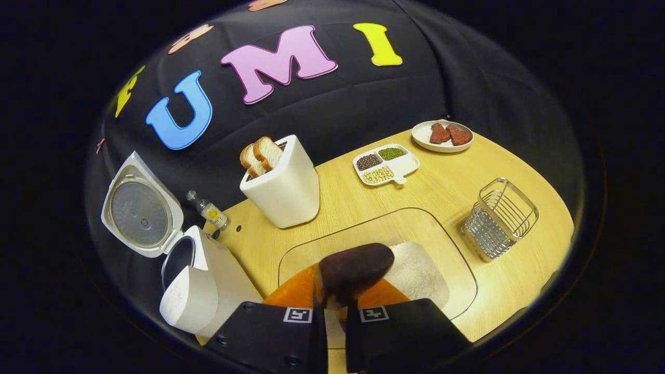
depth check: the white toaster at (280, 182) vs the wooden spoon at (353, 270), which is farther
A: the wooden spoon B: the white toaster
B
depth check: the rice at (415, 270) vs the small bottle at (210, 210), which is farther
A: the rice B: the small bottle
B
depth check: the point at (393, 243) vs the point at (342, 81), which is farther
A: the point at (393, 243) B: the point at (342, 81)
B
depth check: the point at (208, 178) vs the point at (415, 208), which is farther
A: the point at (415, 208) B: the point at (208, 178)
B
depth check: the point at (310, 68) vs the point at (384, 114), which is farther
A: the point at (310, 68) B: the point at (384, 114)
B
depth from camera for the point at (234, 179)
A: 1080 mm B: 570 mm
B
